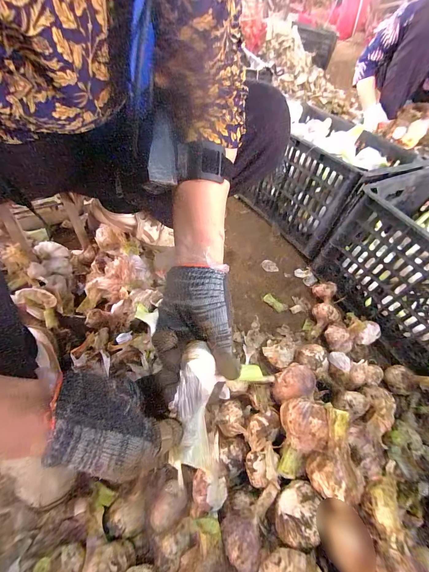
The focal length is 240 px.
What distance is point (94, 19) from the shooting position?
149mm

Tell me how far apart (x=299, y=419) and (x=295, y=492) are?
2.92 inches

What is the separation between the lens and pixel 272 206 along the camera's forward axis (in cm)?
66.6

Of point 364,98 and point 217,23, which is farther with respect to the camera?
point 364,98

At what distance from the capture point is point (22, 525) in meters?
0.272

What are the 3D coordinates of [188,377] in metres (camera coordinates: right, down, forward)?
(-0.024, 0.083, 0.221)

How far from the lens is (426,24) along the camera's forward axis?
0.838m

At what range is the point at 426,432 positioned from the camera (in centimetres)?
41.9

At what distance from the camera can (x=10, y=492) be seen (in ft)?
0.920

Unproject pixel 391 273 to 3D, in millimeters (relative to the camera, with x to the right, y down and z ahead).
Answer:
(333, -23, 461)

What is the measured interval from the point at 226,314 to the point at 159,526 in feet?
0.876

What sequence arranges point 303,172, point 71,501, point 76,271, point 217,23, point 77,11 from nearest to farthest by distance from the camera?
1. point 77,11
2. point 217,23
3. point 71,501
4. point 76,271
5. point 303,172

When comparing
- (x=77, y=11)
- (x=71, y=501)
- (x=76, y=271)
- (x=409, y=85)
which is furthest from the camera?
(x=409, y=85)

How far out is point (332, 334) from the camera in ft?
1.576

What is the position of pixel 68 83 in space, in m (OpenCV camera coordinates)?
(-0.096, -0.134, 0.162)

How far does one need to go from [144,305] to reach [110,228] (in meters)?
0.207

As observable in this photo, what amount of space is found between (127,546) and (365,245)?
0.582 meters

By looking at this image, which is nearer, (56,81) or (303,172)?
(56,81)

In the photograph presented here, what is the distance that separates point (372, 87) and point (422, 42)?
0.561 feet

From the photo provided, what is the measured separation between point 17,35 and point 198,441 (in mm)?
301

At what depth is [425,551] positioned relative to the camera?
220 mm

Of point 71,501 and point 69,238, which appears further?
point 69,238

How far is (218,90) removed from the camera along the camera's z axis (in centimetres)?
23.2
